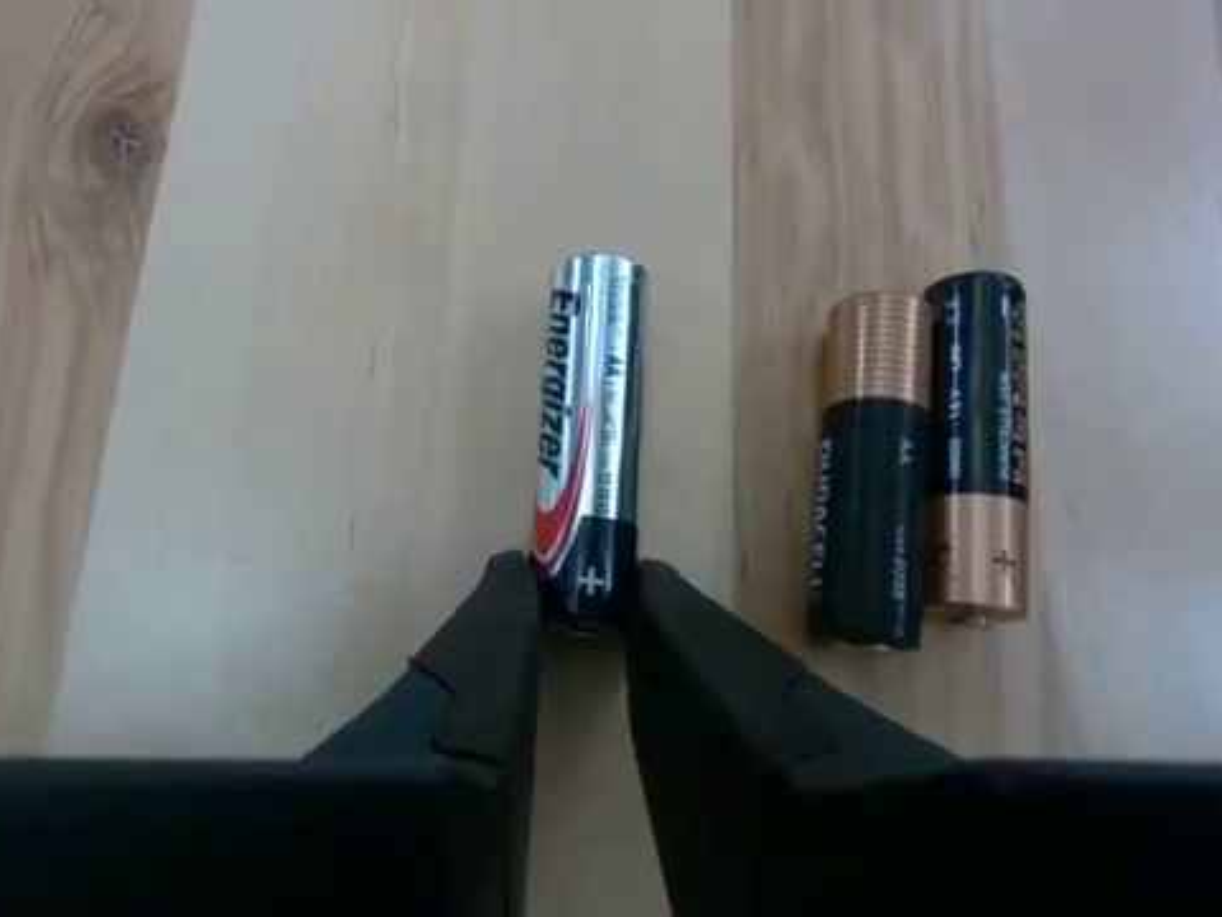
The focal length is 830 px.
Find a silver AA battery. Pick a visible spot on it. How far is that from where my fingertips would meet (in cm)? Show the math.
Where the fingertips would meet: pixel (581, 611), depth ≈ 11.0 cm
Silver AA battery: pixel (589, 408), depth ≈ 10.4 cm
Forward = object depth − fingertip depth = 10.4 − 11.0 = -0.6 cm
Right of the fingertips ≈ 0.0 cm
Down from the fingertips ≈ -2.6 cm
Distance = √(forward² + right² + down²) = √((-0.6)² + 0.0² + (-2.6)²) = 2.7 cm
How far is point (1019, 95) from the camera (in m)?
0.132
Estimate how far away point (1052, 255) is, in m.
0.128
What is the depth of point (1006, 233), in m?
0.128
